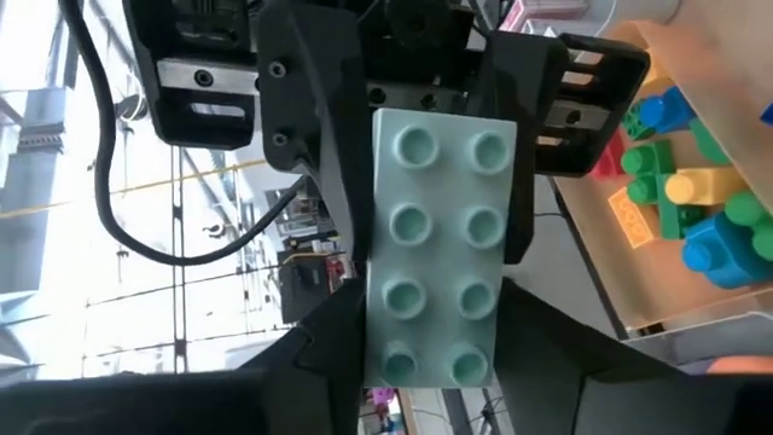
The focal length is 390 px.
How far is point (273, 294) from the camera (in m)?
4.083
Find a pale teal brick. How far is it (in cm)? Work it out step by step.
Location: (437, 230)
Edges: (432, 387), (445, 114)
Span in pixels = √((445 − 432)² + (387 − 114)²) = 273 px
Physical span ≈ 6.1 cm
Depth = focal length × physical span ÷ span in pixels = 390 × 6.1 ÷ 273 = 8.7 cm
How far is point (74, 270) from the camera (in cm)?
343.7
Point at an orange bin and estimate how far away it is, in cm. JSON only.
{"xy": [628, 261], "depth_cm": 44.7}
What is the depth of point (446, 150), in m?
0.083
